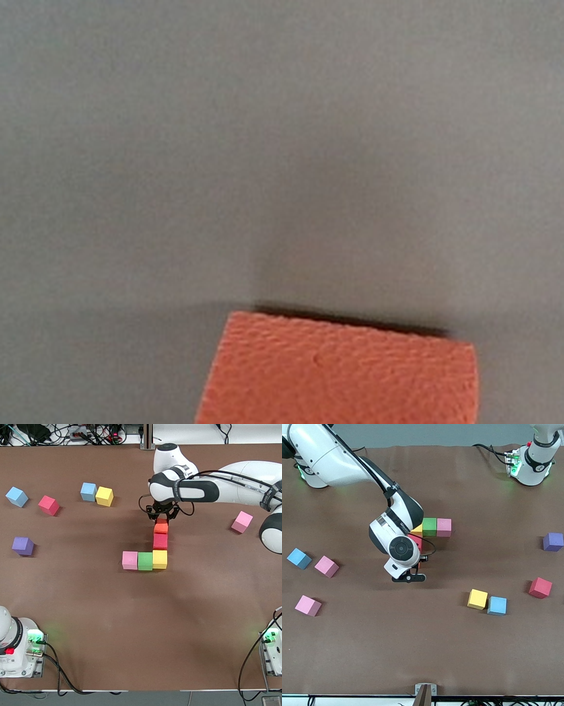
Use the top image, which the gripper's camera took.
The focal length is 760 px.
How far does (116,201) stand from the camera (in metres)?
0.189

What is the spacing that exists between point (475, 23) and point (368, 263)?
63mm

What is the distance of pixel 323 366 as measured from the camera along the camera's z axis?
158 millimetres

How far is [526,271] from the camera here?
0.181 metres

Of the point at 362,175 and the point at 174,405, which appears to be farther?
the point at 174,405

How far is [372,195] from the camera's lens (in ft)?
0.586

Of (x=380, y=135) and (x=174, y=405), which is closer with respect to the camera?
(x=380, y=135)

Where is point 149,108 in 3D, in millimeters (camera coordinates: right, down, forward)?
(-30, -24, 178)

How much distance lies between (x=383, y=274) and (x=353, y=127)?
0.126 ft

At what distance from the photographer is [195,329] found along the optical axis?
0.199 m

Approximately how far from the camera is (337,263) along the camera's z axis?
0.187m

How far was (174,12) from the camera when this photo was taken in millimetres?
169

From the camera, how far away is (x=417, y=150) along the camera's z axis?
0.173 meters

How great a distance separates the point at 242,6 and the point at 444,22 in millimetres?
44

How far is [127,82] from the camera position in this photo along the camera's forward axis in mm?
177

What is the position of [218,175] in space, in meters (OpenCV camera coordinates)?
(-0.014, -0.009, 0.182)

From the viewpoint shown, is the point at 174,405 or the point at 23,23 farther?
the point at 174,405

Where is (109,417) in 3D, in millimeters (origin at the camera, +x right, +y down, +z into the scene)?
(-47, 56, 213)

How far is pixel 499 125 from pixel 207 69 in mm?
67

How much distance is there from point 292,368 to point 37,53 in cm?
9.1

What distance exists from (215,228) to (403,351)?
0.056m
